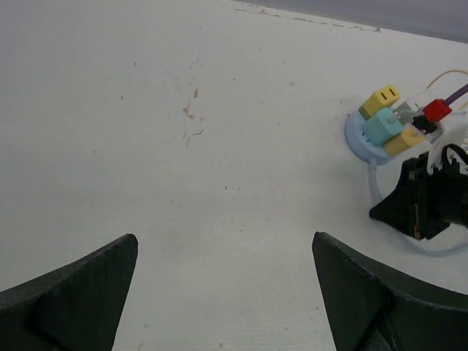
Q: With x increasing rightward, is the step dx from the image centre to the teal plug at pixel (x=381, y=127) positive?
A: yes
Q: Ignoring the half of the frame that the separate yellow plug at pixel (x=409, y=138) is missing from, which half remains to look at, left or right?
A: right
